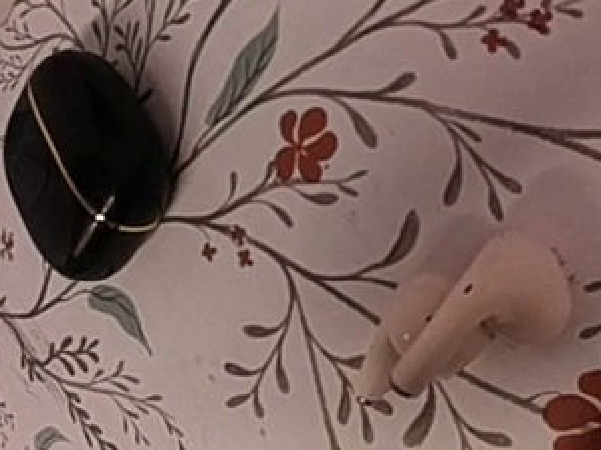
Point to the black case, then give the depth in millimetres.

x=86, y=177, 141 mm

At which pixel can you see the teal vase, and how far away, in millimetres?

I can't spot any teal vase.

What distance separates the white earbud seen at x=469, y=308 from the camera?

99 mm.

